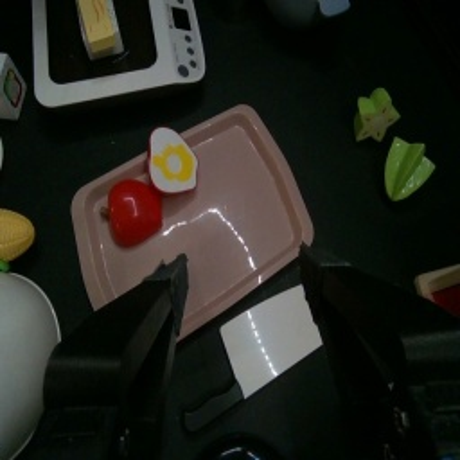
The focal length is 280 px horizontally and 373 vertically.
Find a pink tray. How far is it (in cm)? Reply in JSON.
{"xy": [247, 218], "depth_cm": 31.6}
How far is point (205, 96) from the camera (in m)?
0.361
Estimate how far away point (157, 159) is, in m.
0.291
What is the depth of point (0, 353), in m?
0.198
